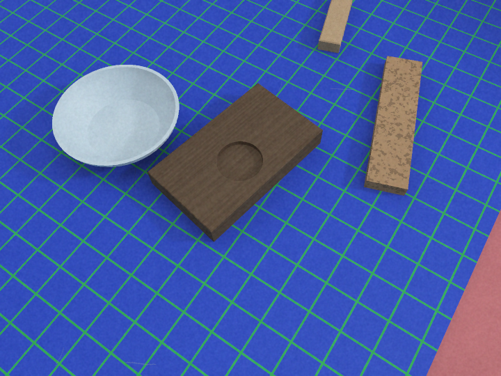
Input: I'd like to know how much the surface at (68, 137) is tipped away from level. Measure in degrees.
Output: 52 degrees
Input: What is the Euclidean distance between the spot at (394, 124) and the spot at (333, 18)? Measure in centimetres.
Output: 11 centimeters
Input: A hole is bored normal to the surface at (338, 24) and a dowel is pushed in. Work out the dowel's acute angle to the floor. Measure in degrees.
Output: 90 degrees
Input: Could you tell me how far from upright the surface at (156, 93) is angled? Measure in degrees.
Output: 43 degrees
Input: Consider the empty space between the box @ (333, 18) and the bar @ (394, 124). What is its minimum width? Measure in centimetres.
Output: 4 centimeters
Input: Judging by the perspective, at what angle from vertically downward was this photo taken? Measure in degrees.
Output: 29 degrees
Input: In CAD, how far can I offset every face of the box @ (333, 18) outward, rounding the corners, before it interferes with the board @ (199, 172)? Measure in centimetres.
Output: 7 centimeters
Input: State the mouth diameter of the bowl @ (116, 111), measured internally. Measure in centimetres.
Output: 8 centimeters
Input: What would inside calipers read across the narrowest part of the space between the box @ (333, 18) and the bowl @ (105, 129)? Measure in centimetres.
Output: 12 centimeters
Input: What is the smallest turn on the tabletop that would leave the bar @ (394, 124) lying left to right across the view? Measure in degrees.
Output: 75 degrees
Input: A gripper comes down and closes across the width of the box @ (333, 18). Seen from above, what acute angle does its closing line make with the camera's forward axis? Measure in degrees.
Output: 74 degrees
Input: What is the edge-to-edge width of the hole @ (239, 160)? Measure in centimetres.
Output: 3 centimeters
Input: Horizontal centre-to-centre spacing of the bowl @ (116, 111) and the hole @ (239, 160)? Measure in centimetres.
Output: 9 centimeters
